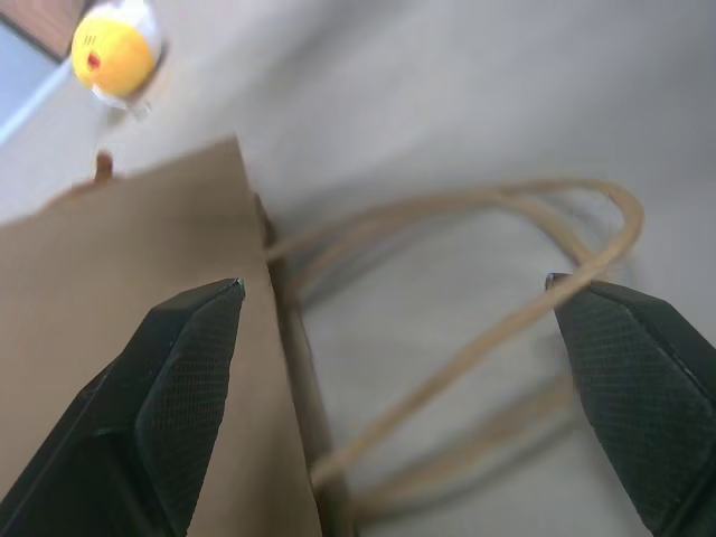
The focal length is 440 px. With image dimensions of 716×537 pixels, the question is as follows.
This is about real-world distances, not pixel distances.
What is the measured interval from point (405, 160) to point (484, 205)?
0.136ft

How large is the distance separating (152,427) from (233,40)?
1.050 ft

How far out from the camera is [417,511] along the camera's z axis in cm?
10.5

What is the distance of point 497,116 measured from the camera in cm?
15.4

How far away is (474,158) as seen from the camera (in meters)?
0.150

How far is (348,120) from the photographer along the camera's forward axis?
0.199 m

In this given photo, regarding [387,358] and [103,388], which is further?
[387,358]

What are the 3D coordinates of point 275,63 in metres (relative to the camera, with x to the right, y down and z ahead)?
(-0.048, -0.123, 0.262)

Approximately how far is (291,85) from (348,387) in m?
0.176

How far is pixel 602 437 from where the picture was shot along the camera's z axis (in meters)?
0.081

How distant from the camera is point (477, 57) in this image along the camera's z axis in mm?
175

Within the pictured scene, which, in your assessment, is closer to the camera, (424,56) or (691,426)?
(691,426)

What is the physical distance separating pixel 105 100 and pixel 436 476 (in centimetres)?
40.0

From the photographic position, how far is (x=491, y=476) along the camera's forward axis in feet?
0.330

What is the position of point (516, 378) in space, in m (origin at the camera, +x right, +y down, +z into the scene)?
(0.038, 0.026, 0.106)

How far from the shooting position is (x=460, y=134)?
159 millimetres

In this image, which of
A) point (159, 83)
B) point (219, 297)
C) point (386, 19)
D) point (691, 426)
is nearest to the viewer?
point (691, 426)

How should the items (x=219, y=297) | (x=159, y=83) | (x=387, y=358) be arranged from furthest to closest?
(x=159, y=83), (x=387, y=358), (x=219, y=297)

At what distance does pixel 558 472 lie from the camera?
0.094 metres

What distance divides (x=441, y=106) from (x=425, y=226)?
0.056 metres

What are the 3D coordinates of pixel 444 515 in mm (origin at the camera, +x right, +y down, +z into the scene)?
(20, 56, 102)

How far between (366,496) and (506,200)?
0.092 metres

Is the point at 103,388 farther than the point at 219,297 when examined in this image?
No
